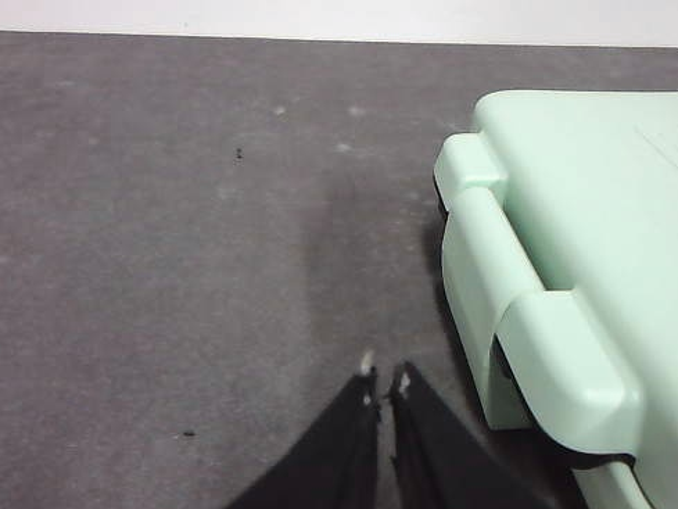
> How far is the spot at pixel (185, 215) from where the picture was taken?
38.5 centimetres.
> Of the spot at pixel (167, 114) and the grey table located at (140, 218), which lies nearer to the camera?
The grey table located at (140, 218).
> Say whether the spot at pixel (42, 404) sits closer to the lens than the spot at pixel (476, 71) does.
Yes.
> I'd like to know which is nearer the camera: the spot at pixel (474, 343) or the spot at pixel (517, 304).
The spot at pixel (517, 304).
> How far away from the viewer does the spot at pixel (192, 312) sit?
31.4 centimetres.
